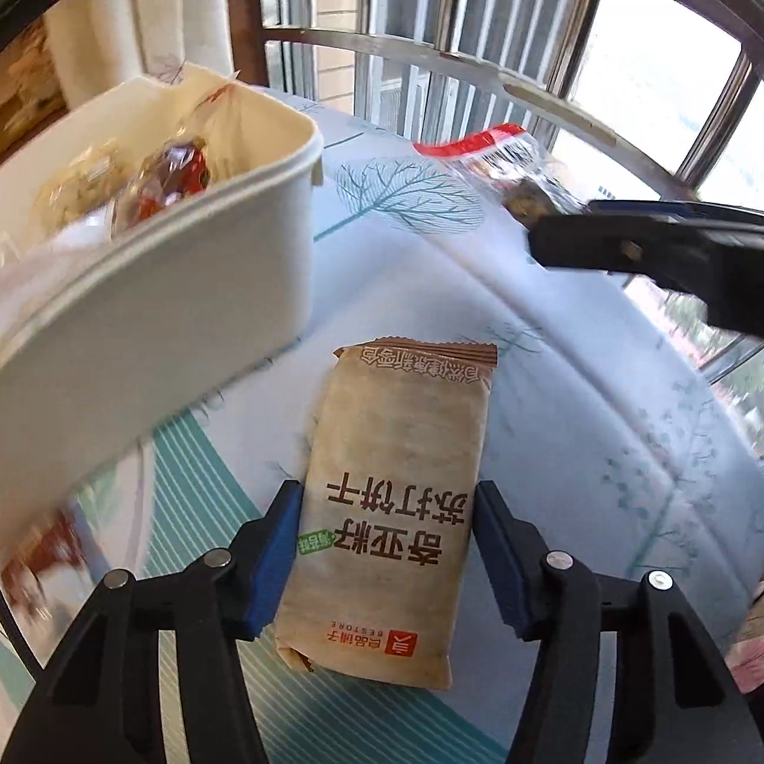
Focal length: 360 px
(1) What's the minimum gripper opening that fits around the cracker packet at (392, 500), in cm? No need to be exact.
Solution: 5 centimetres.
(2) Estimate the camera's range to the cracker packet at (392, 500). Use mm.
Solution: 107 millimetres.
